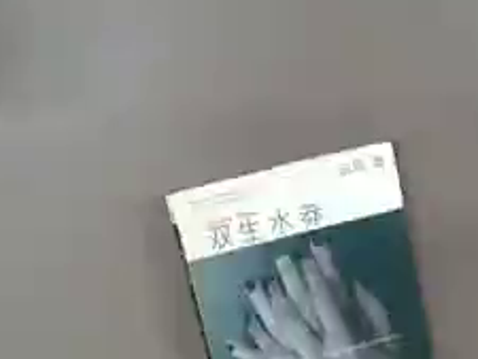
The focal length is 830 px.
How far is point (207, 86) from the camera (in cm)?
59.9
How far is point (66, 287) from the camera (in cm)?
63.0
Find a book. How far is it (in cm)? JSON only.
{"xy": [298, 249], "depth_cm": 59.8}
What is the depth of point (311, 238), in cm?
59.8
